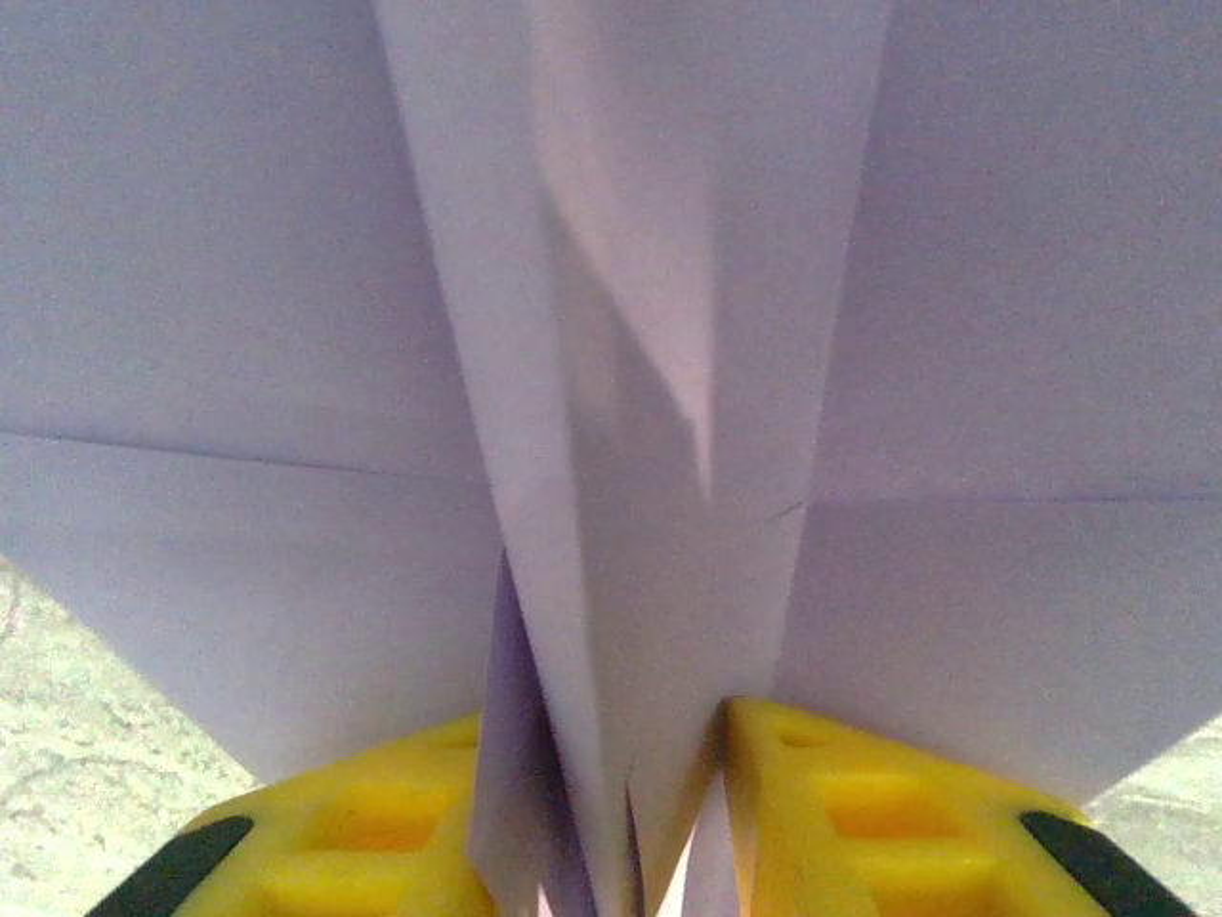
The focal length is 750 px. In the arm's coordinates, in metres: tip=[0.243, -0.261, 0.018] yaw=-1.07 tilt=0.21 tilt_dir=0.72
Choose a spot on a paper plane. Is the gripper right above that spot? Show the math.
Paper plane: at (631, 383)
Where the gripper would land: (630, 741)
Gap right in the picture ~ 0.001 m
Gap up in the picture ~ 0.045 m
Picture right, in the arm's axes = (cos(yaw), sin(yaw)) = (cos(-1.07), sin(-1.07)) = (0.480, -0.877)
Picture up, in the arm's axes = (-sin(yaw), cos(yaw)) = (0.877, 0.480)
Move = gap right * picture right + gap up * picture up = 0.001 * (0.480, -0.877) + 0.045 * (0.877, 0.480) = (0.040, 0.021) m
Target = tip + move = (0.243, -0.261) + (0.040, 0.021) = (0.283, -0.240) m
Length of the move = sqrt(0.040**2 + 0.021**2) = 0.045 m
Lined up (within 0.02 m)? 0.045 >= 0.02, so no
